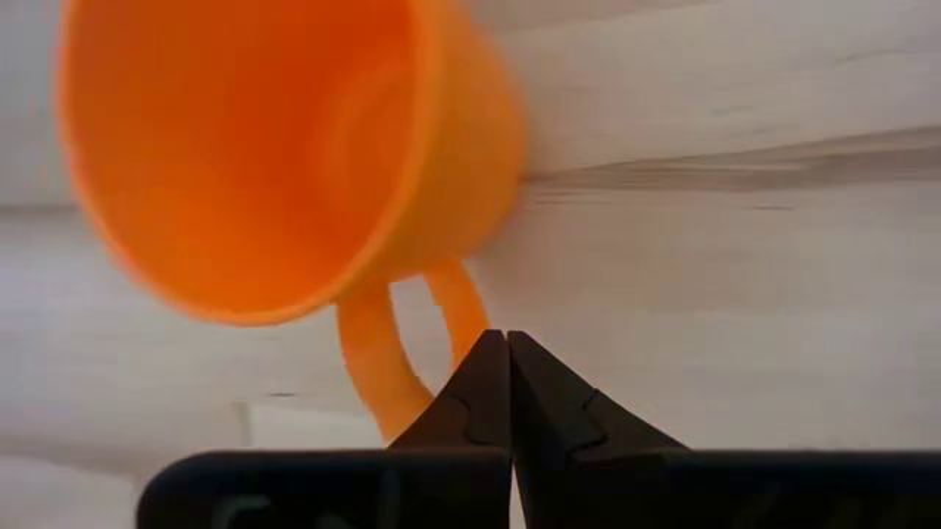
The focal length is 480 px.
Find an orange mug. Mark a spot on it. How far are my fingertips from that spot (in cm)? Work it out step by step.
Where the fingertips would meet: at (513, 349), depth ≈ 10.9 cm
Orange mug: at (291, 131), depth ≈ 17.2 cm
Ahead = object depth - fingertip depth = 17.2 - 10.9 = 6.3 cm
Right of the fingertips ≈ -7.3 cm
Down from the fingertips ≈ -6.8 cm
Distance = √(ahead² + right² + down²) = √(6.3² + (-7.3)² + (-6.8)²) = 11.8 cm
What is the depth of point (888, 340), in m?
0.14
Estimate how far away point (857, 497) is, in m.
0.04
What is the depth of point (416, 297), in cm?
17.9
